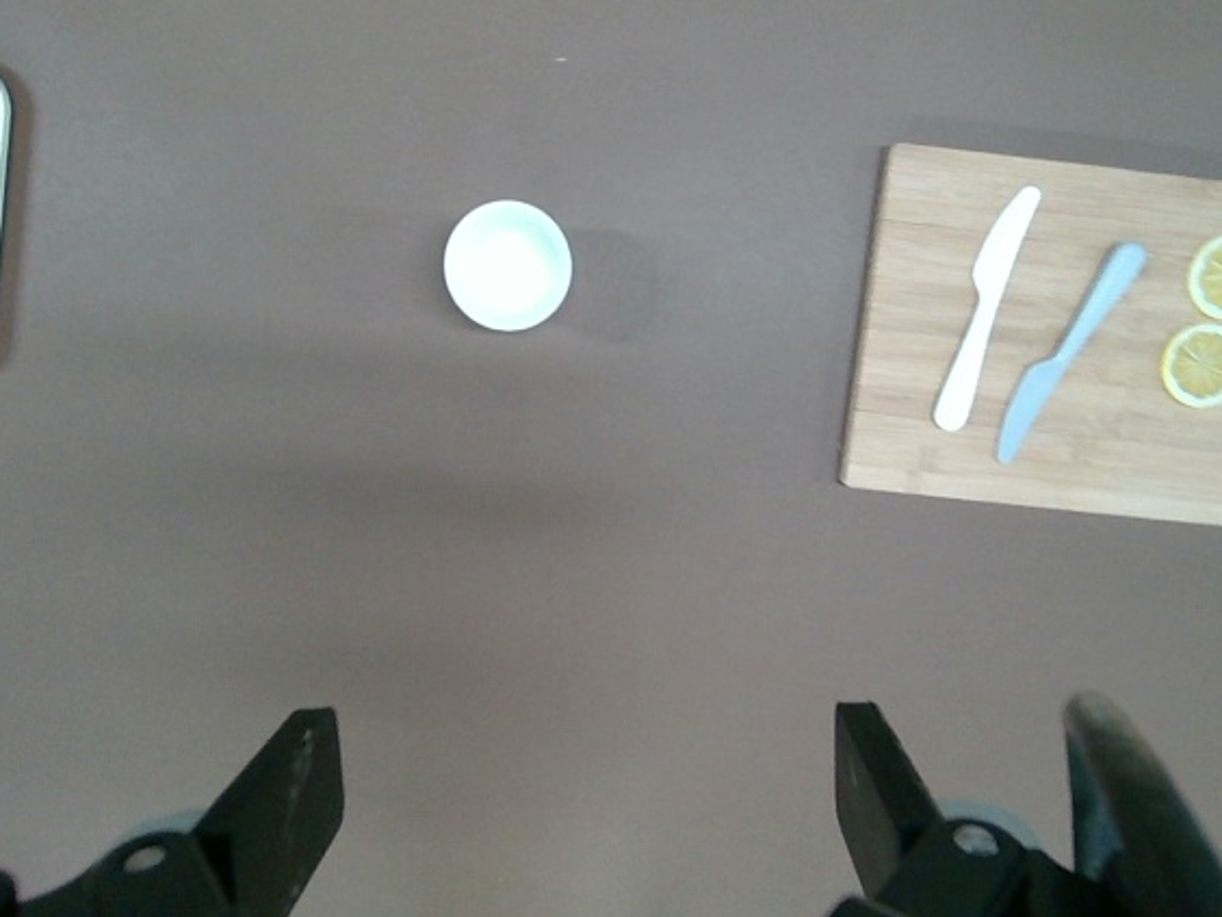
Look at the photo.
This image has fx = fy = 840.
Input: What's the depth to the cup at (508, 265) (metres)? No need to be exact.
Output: 0.53 m.
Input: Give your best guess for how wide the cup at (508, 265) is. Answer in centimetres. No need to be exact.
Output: 8 cm.
